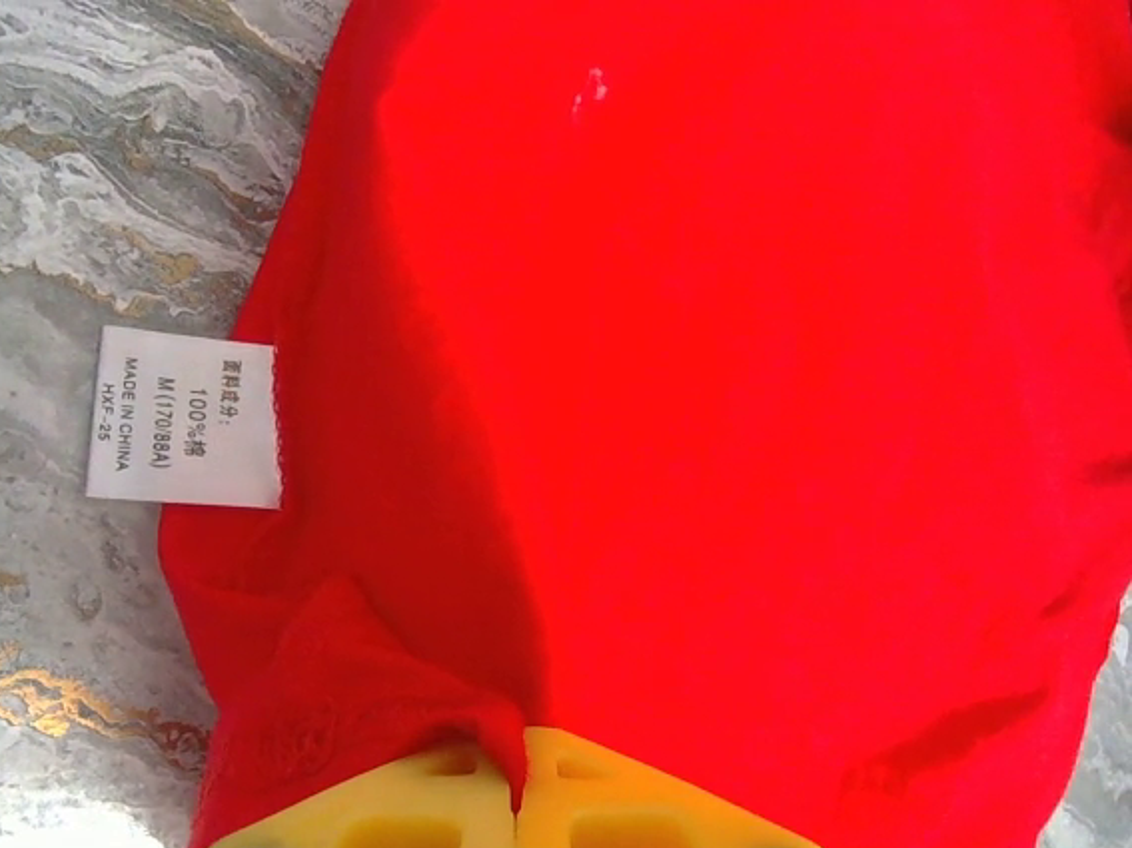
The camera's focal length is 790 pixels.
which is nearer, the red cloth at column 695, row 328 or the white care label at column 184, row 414 The white care label
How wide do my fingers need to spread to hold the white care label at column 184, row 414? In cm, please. Approximately 3.1 cm
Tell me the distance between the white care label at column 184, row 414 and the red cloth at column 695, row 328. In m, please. Approximately 0.134 m
